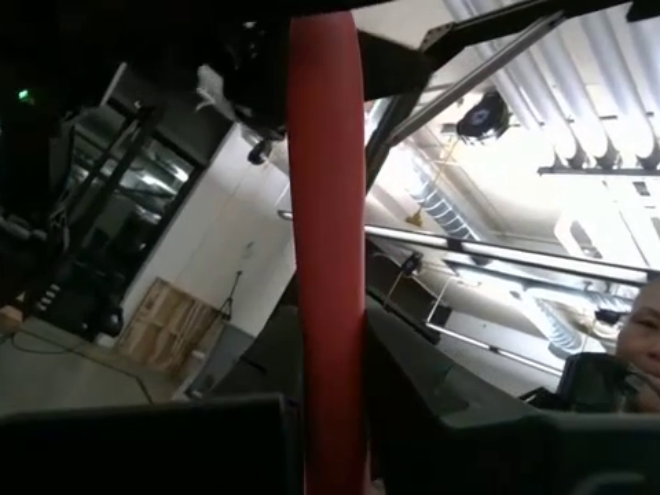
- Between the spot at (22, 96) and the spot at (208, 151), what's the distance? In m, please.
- 5.05 metres.
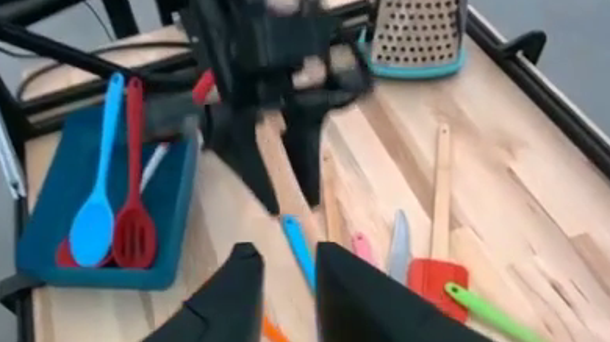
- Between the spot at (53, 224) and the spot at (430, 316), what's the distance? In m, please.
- 0.63 metres.
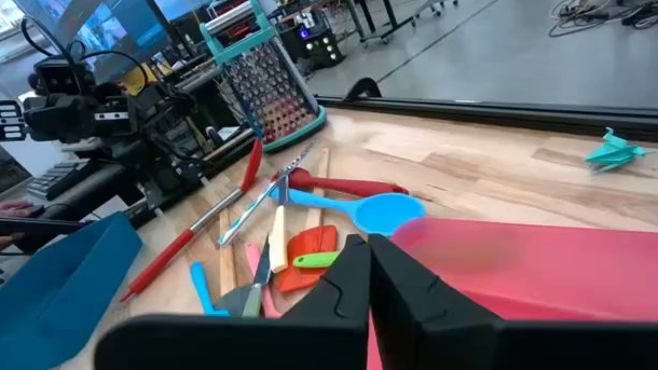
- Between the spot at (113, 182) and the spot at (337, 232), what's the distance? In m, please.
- 0.81 metres.
